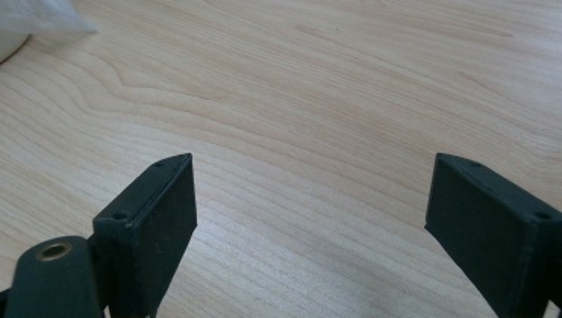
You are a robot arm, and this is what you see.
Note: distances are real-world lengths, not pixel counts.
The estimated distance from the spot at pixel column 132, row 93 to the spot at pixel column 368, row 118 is 14.9 centimetres.
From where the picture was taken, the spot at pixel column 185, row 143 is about 18.5 centimetres away.
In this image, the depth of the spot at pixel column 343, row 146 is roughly 18.0 centimetres.
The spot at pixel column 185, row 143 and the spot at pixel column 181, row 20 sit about 12.4 centimetres from each other.
